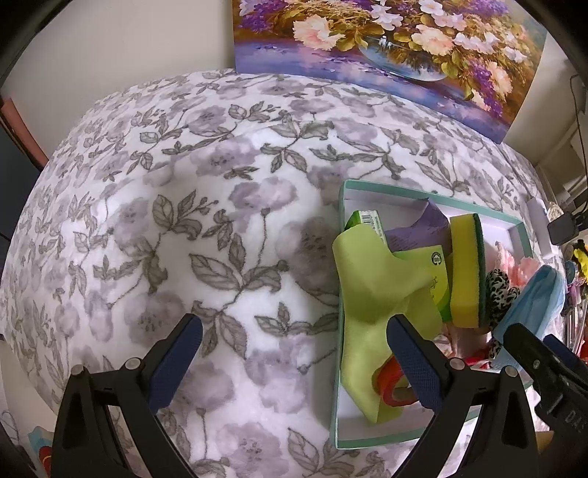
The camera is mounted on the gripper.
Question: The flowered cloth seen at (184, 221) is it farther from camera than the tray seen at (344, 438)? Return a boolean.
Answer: true

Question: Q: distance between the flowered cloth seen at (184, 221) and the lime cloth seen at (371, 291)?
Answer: 0.192 meters

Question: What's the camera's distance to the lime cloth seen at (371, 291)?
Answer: 0.131 meters

